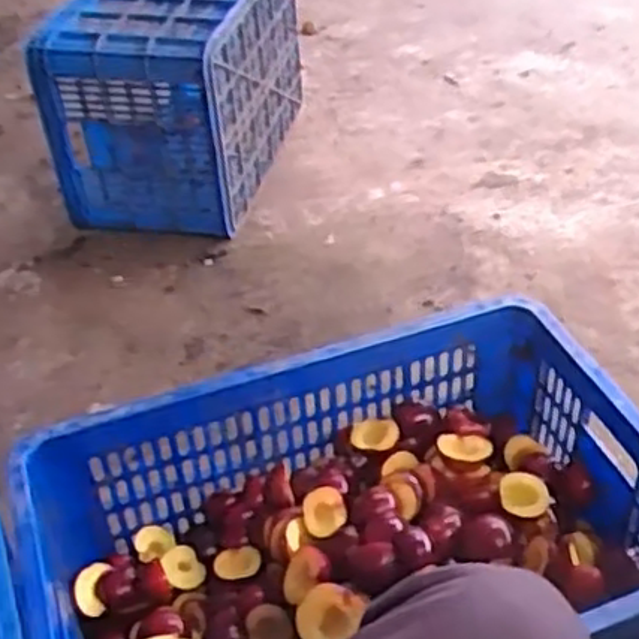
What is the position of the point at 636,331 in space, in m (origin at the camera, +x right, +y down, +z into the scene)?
(0.476, 0.018, 1.351)

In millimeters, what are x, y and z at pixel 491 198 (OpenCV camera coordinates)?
(314, -221, 1646)

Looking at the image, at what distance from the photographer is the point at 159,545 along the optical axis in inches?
36.87

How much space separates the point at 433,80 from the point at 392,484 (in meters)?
1.401

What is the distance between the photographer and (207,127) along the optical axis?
147.4 centimetres

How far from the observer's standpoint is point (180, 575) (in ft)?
2.974

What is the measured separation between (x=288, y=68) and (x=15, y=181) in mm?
585

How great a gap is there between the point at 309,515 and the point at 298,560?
0.188ft

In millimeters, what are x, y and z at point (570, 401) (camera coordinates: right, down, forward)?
(252, 83, 907)

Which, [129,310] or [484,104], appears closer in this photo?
[129,310]

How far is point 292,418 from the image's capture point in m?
0.925

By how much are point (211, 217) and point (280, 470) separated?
74.8cm

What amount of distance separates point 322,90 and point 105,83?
72.6 cm

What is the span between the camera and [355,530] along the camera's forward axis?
33.56 inches

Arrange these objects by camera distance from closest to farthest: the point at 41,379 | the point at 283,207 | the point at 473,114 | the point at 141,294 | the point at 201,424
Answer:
the point at 201,424 < the point at 41,379 < the point at 141,294 < the point at 283,207 < the point at 473,114

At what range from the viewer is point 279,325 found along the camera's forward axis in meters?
1.412

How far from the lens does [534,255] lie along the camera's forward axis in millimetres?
1522

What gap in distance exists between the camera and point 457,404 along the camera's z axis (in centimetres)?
100.1

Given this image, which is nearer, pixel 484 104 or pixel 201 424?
pixel 201 424

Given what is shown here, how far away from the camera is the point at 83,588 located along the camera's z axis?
0.889m

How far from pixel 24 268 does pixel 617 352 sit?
974 millimetres

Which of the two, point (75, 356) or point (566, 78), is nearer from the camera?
point (75, 356)

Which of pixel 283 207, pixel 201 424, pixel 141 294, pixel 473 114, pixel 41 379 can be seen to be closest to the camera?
pixel 201 424
